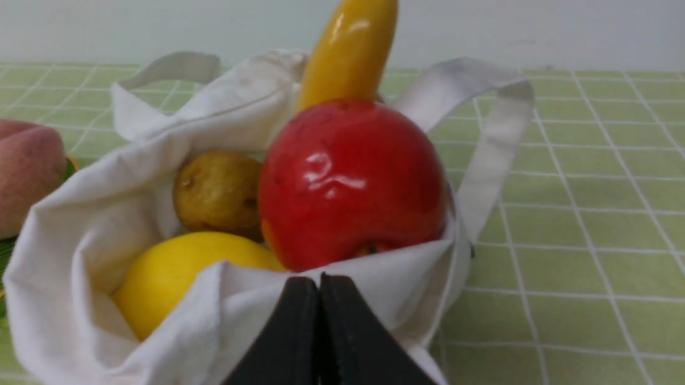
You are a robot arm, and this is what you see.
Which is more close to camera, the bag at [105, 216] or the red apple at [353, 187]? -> The red apple is nearer the lens.
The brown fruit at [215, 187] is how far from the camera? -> Its depth is about 28.8 centimetres.
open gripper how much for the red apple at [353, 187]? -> Just about 7.5 centimetres.
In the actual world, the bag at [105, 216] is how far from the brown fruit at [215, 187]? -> Approximately 5.5 centimetres.
